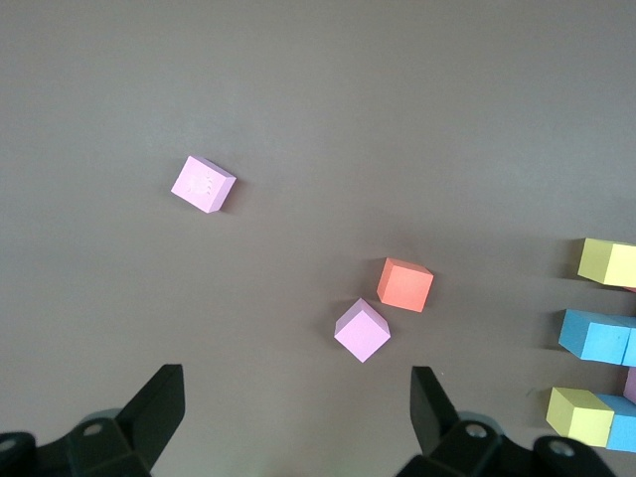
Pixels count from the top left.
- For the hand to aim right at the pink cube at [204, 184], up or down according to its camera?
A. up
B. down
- A.
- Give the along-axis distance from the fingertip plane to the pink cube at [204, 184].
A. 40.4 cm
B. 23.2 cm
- A.
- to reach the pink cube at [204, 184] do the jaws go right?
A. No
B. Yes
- A.
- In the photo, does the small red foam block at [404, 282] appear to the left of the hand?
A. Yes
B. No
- B.
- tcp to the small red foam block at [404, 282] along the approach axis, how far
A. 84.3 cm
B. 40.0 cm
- B.
